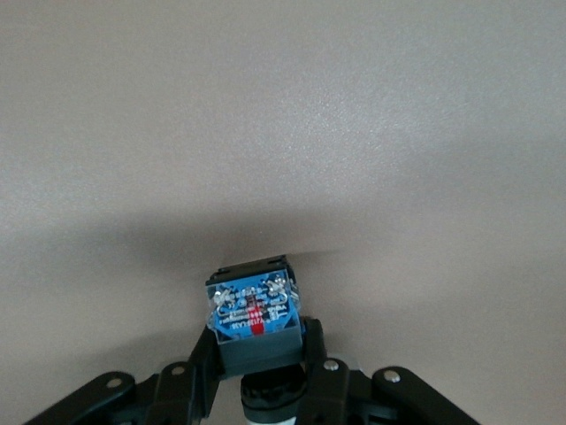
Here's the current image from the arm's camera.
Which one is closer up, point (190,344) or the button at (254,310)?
Going with the button at (254,310).
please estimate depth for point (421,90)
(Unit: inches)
The depth is 5.9 in.
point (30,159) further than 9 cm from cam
Yes.
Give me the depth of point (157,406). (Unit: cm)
It's about 9.0 cm away.
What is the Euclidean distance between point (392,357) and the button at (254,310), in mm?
roughly 75 mm
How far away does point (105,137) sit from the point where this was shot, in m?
That's 0.151 m.
